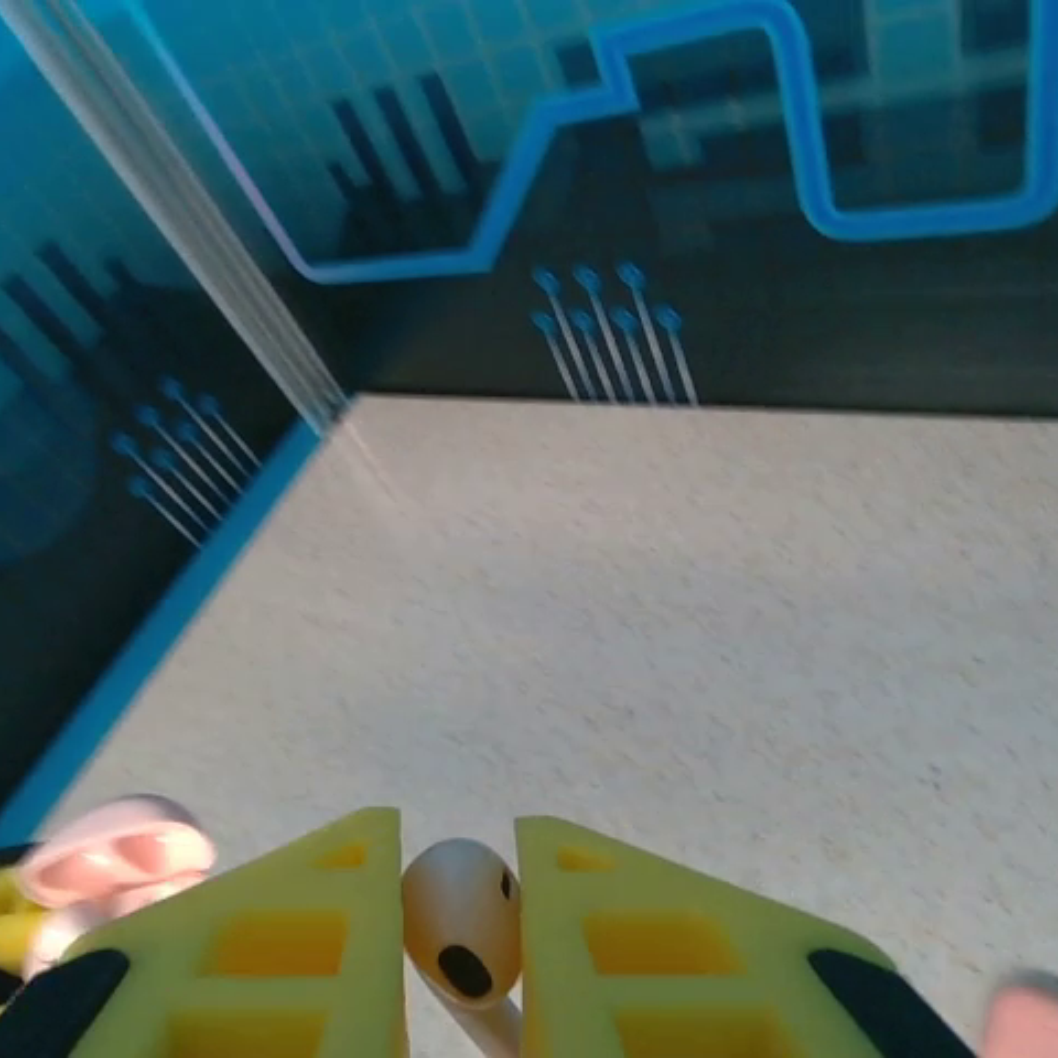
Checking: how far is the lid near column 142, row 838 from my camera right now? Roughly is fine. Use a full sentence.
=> The depth of the lid near column 142, row 838 is 20 centimetres.
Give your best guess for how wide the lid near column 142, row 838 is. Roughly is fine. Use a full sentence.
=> The physical width of the lid near column 142, row 838 comes out to 2 centimetres.
